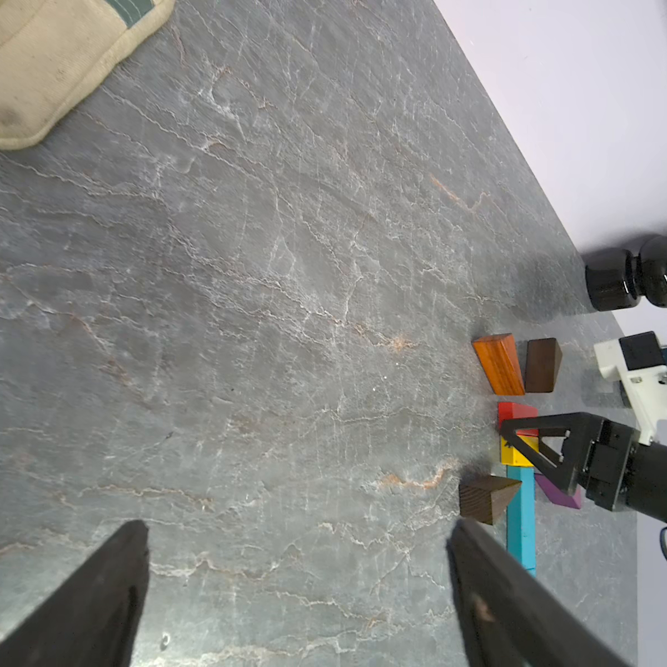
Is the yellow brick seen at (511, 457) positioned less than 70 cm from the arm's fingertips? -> yes
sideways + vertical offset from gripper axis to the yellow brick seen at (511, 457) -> right 22.1 cm, down 19.1 cm
